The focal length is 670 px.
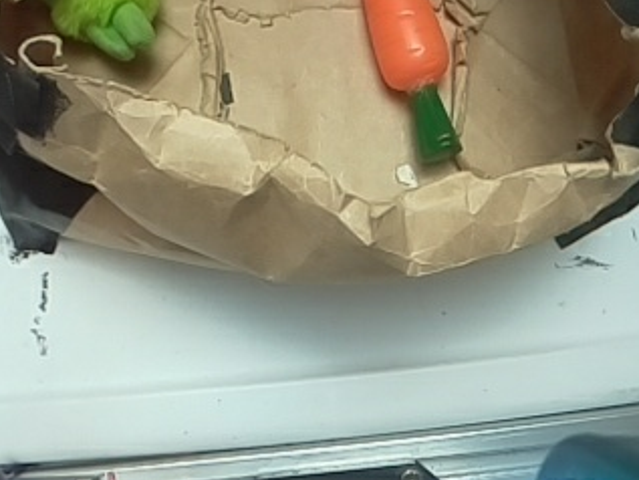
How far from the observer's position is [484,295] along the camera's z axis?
29.7 centimetres

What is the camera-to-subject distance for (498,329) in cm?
29.6

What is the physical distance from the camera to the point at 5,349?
0.913 ft

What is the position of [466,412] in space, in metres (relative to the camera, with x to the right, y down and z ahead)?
(0.064, 0.074, 0.290)

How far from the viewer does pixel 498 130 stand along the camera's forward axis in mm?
304

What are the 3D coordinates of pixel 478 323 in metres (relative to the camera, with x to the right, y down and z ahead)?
(0.070, 0.036, 0.296)

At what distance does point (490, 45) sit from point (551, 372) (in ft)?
0.484

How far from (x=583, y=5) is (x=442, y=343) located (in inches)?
6.39

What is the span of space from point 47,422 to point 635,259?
0.270 m

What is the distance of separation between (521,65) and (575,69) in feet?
0.078

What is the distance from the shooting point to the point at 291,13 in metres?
0.308

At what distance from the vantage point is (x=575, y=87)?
12.04 inches

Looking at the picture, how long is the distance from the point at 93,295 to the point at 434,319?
14.9 centimetres

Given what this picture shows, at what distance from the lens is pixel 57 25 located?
27.9 cm

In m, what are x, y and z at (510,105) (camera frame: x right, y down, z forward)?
(0.085, -0.060, 0.305)

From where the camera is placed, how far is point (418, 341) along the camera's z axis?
0.293 m

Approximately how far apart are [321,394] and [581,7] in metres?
0.206

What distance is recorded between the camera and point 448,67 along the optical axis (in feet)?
1.006
